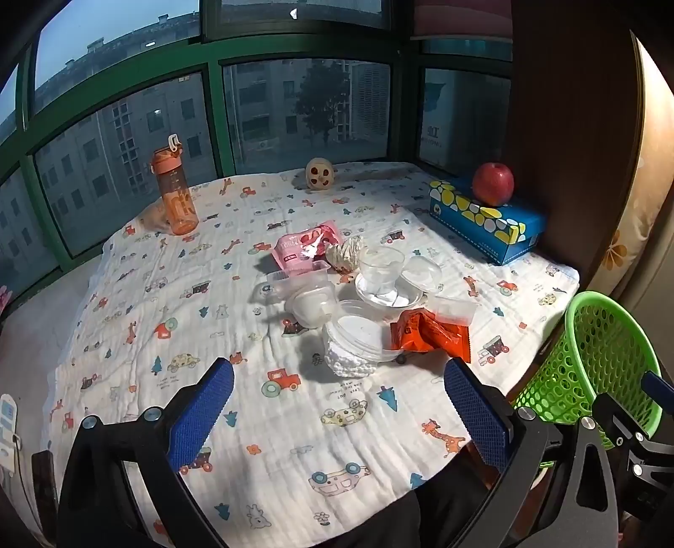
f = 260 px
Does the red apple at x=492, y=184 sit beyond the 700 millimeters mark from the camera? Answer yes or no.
no
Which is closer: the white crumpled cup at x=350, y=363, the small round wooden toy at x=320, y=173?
the white crumpled cup
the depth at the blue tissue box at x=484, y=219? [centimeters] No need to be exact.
approximately 40 centimeters
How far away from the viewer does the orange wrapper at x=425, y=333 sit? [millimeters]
approximately 270 millimeters
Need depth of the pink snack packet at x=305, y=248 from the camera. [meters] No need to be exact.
approximately 0.42 meters
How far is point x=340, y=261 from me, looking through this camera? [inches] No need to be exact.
approximately 15 inches
